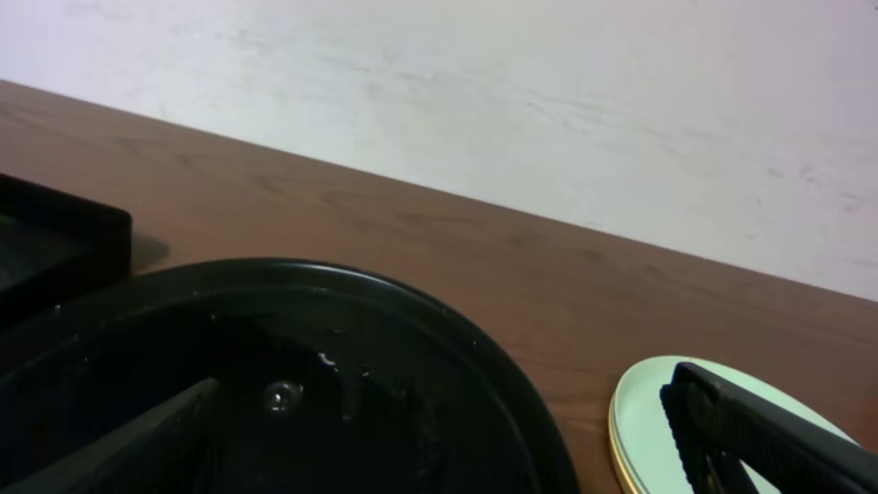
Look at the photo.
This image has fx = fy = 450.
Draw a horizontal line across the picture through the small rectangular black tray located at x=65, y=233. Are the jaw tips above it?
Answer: no
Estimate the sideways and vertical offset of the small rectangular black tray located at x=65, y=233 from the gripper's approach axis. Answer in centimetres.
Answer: left: 32.3 centimeters, then down: 7.8 centimeters
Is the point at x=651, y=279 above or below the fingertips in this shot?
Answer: above
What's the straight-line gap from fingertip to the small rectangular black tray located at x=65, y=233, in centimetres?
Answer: 43.2 centimeters
